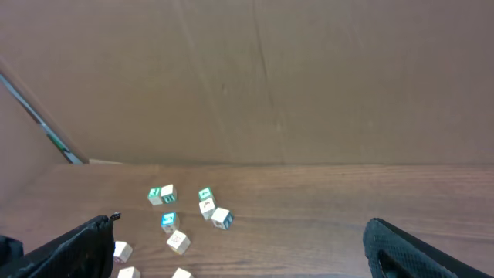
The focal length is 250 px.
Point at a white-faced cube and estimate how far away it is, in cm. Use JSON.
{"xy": [221, 217], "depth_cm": 51.7}
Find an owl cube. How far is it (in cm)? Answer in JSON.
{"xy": [170, 221], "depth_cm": 54.0}
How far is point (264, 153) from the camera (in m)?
0.631
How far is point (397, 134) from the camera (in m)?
0.503
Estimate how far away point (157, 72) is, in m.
0.573
